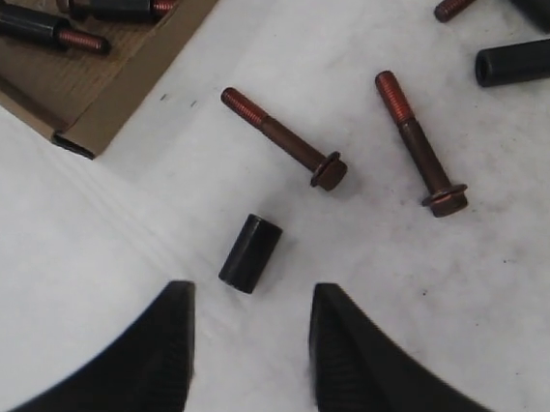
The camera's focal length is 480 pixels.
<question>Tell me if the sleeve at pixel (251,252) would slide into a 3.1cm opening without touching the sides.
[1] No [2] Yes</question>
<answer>2</answer>
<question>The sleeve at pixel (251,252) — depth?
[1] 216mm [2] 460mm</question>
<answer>1</answer>
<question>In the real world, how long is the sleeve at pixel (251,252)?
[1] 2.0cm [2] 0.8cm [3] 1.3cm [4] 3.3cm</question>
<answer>4</answer>
